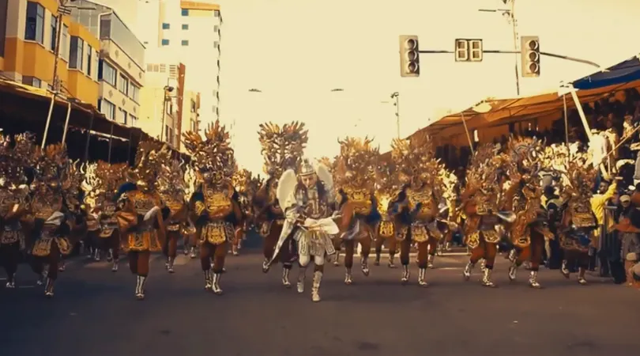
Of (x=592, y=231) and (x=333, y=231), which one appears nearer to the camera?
(x=333, y=231)

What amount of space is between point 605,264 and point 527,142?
10.3 ft

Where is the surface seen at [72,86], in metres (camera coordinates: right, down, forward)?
(-13.85, -5.10, 34.38)

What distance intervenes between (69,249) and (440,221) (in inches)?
315

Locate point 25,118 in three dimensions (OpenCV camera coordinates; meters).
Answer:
(-8.50, -1.72, 17.75)

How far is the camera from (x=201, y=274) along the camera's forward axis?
13820 mm

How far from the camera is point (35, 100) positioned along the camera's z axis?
1619cm

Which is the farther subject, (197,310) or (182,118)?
(182,118)

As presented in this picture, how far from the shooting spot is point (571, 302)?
32.9 ft

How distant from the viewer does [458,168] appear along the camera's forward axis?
2772 cm

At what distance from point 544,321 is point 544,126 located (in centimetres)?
1402

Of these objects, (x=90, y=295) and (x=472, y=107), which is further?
(x=472, y=107)

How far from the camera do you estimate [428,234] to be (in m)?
12.3

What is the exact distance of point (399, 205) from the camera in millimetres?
12672

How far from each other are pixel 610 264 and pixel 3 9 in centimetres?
2532

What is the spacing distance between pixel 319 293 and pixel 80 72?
28.7 m

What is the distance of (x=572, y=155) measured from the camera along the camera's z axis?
13992 mm

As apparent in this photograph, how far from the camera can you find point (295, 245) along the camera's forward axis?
12438mm

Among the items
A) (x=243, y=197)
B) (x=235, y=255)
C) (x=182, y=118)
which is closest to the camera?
(x=235, y=255)

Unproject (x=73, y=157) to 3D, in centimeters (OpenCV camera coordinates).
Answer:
(-976, -80, 2431)

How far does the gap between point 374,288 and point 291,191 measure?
257 centimetres

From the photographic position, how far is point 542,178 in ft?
45.5

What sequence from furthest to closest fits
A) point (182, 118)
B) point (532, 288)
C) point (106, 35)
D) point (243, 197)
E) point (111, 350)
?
1. point (182, 118)
2. point (106, 35)
3. point (243, 197)
4. point (532, 288)
5. point (111, 350)
